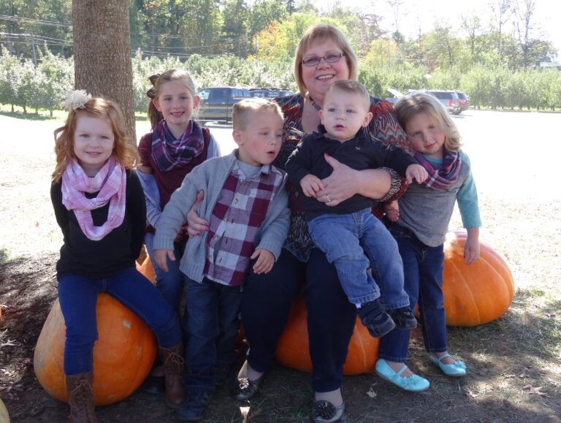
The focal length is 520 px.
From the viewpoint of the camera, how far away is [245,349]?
3.57 m

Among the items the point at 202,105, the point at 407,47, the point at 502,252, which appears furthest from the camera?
the point at 407,47

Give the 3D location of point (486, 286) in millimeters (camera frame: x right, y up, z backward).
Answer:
(1516, -549, -3797)

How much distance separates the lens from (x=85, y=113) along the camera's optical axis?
2.83 meters

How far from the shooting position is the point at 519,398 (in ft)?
9.91

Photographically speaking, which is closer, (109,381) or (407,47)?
(109,381)

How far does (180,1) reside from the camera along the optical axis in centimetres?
6856

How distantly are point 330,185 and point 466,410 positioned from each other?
1.49 m

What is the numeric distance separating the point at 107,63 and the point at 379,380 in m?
3.08

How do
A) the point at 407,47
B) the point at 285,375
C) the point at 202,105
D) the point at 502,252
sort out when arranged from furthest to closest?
the point at 407,47
the point at 202,105
the point at 502,252
the point at 285,375

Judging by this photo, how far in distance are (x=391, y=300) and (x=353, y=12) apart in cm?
7775

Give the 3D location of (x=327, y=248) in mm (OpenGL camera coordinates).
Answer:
(252, -199, -2756)

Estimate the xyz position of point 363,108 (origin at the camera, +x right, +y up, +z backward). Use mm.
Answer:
(456, 567, -2834)

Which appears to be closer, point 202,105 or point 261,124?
point 261,124

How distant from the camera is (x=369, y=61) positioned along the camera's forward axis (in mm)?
59156

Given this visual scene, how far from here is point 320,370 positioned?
2783 mm

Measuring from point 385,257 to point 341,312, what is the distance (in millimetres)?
376

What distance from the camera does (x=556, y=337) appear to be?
12.4ft

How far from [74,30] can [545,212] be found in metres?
6.42

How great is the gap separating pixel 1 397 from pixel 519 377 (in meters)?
3.13

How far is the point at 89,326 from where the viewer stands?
8.69 feet

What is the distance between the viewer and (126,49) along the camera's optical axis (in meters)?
4.14

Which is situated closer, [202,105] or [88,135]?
[88,135]
